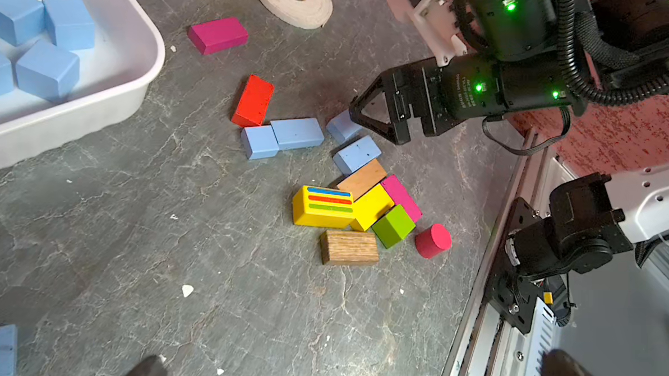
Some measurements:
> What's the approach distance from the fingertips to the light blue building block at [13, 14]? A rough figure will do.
25 cm.
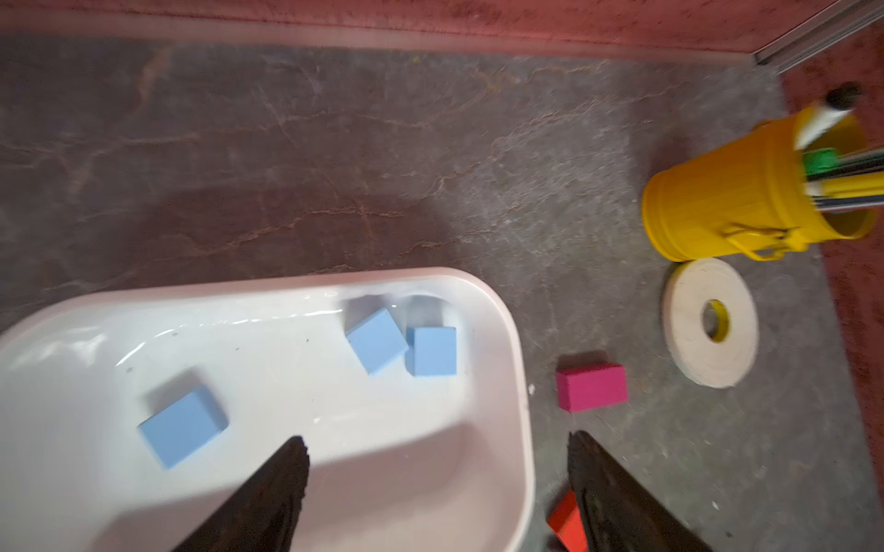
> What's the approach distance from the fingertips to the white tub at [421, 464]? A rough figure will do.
8 cm.
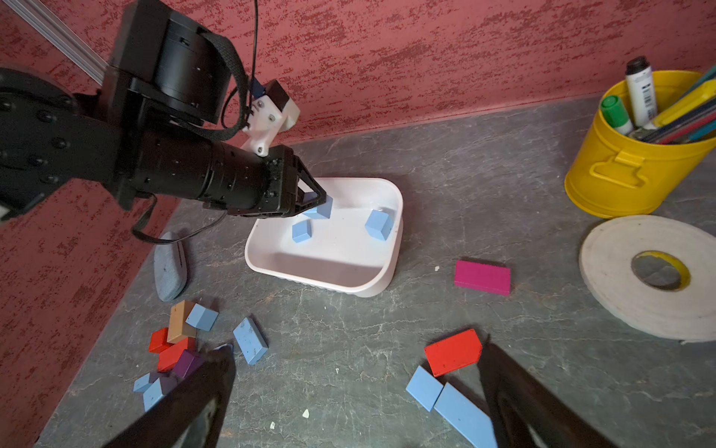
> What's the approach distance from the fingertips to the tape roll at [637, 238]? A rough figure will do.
18 cm.
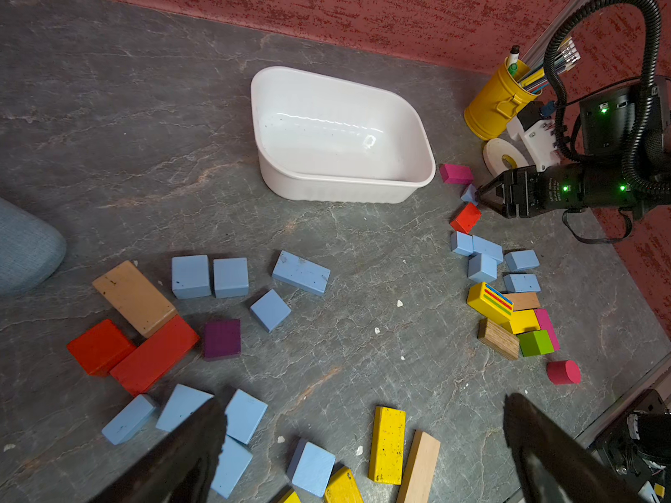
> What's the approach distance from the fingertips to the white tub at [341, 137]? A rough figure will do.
41 cm.
